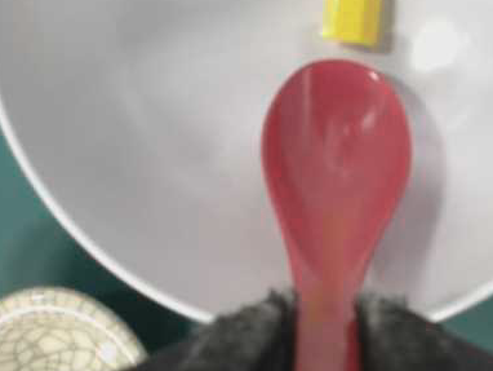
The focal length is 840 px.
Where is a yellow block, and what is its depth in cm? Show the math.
Location: (350, 1)
Opposite edges: (324, 12), (379, 15)
Span in pixels = sqrt((379 - 324)**2 + (15 - 12)**2) = 55 px
True span ~ 1.5 cm
Depth = focal length * true span / span in pixels = 840 * 1.5 / 55 = 22.9 cm
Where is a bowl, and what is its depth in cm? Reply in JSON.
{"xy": [134, 65], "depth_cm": 22.1}
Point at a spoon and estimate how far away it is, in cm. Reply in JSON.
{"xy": [315, 195], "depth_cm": 18.6}
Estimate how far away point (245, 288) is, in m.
0.203
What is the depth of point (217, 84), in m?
0.232
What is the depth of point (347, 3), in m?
0.215
